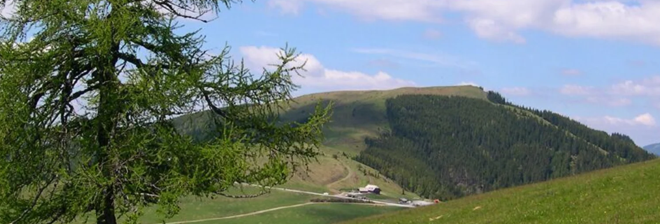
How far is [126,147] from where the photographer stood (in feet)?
50.0

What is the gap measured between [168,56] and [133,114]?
6.11 ft

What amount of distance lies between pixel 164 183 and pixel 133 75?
2735 millimetres

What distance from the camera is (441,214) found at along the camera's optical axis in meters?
38.4

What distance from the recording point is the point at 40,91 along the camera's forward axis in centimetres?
1522

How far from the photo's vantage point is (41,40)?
51.1ft

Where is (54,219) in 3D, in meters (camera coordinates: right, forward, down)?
(-6.76, 15.94, 2.63)

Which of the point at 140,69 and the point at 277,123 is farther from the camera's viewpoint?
the point at 277,123

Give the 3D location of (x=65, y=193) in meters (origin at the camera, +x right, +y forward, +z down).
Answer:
(-6.26, 15.39, 1.93)

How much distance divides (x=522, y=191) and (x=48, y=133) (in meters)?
31.2

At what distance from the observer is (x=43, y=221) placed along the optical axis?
52.5 ft

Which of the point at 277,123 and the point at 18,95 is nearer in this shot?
the point at 18,95

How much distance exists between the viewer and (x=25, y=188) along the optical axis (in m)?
16.0

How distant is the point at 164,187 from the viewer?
1521cm

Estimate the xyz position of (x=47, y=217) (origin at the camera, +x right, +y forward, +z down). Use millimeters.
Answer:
(-6791, 15636, 2536)

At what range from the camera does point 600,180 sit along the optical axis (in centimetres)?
3595

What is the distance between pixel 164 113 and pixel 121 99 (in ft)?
3.44

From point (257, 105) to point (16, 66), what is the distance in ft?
19.1

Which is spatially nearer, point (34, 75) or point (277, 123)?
point (34, 75)

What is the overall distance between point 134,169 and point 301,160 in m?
4.77

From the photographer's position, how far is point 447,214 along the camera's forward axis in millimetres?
37725
